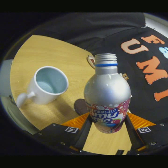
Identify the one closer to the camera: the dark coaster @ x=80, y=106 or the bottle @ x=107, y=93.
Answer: bottle
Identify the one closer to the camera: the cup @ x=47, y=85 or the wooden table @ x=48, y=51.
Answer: cup
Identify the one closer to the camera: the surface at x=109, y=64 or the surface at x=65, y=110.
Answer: surface at x=109, y=64
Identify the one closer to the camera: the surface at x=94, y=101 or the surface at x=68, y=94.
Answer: surface at x=94, y=101
